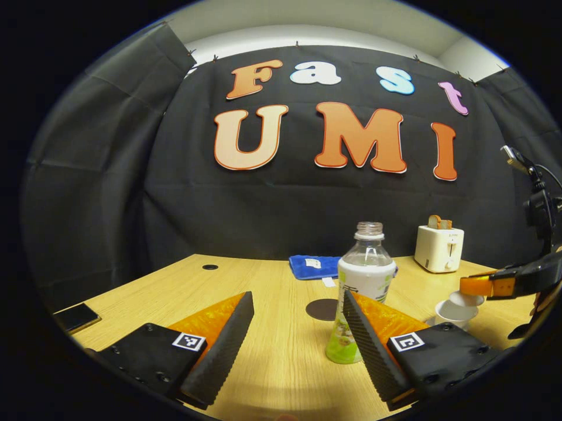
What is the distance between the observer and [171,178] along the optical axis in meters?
0.70

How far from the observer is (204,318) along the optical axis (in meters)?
0.09

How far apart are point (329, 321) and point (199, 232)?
0.61 m

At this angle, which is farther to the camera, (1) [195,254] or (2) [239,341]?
(1) [195,254]

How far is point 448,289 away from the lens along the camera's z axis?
0.995ft

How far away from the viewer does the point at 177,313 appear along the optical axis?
0.28m

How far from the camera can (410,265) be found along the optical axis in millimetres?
545

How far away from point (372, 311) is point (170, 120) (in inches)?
40.57

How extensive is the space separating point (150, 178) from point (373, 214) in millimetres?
950

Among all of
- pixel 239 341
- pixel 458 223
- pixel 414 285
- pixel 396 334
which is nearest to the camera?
pixel 396 334

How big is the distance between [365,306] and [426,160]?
814mm

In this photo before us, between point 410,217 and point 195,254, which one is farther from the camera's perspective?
point 195,254

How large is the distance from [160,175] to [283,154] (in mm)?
538

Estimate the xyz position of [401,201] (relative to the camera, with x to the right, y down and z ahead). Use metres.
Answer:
(0.467, -0.043, 0.622)

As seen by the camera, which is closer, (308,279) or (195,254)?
(308,279)

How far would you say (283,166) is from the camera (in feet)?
2.21

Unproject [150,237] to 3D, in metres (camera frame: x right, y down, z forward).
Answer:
(-0.572, 0.125, 0.666)

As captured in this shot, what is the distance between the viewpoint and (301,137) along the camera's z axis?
66.6 cm

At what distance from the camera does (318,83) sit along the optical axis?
659mm

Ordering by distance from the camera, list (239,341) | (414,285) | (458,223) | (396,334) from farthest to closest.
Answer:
1. (458,223)
2. (414,285)
3. (239,341)
4. (396,334)

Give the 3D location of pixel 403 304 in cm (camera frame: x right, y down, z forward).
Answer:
(26.6, 23.8, 30.0)

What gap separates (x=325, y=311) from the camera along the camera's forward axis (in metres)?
0.33

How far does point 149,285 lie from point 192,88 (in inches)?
40.42
